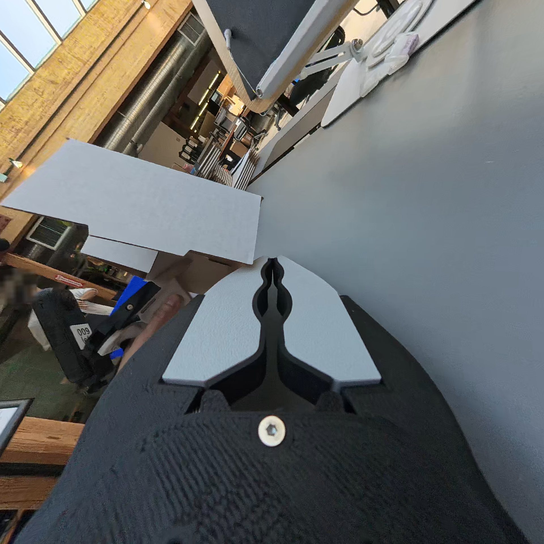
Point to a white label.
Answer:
[82,334]

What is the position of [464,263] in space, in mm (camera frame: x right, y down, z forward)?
(94, -4, 112)

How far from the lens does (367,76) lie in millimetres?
274

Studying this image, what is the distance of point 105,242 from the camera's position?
0.162 metres

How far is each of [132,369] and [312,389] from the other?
0.053m

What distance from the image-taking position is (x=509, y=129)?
12.5cm

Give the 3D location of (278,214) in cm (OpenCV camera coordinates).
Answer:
(0.9, -8.6, 34.3)

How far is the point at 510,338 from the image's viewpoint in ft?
0.285

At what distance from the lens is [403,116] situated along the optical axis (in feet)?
0.681

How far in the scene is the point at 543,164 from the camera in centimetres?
10.5

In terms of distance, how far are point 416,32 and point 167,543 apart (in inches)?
16.37

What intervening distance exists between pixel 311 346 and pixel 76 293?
3860 mm

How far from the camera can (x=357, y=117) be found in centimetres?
28.4

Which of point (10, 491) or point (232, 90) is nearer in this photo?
point (10, 491)

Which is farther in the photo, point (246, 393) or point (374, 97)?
point (374, 97)

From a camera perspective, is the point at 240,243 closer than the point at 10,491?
Yes

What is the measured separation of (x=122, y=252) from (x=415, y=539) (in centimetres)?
18.8

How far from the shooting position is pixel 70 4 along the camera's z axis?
14.373ft
